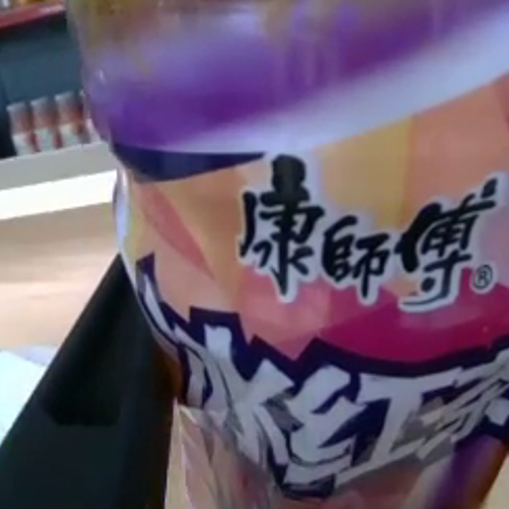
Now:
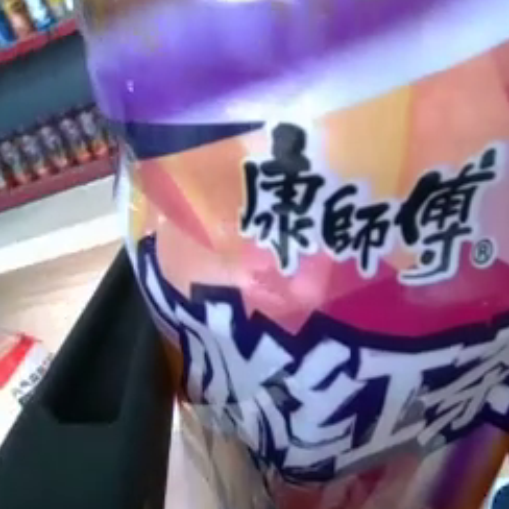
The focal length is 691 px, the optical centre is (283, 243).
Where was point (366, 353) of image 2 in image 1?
moved
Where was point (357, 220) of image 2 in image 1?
moved
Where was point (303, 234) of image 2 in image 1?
moved
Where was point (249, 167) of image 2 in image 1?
moved
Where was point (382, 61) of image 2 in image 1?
moved
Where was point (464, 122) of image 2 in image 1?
moved
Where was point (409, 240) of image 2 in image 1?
moved
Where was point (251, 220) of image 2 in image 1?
moved
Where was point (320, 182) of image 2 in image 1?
moved
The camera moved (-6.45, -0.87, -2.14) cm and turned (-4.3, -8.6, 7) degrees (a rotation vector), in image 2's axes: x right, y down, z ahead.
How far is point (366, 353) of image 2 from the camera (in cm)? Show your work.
Same point in image 1: it moved, so can't triangulate
Depth ≈ 7.5 cm
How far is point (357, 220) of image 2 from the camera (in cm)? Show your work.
Same point in image 1: it moved, so can't triangulate
Depth ≈ 6.7 cm
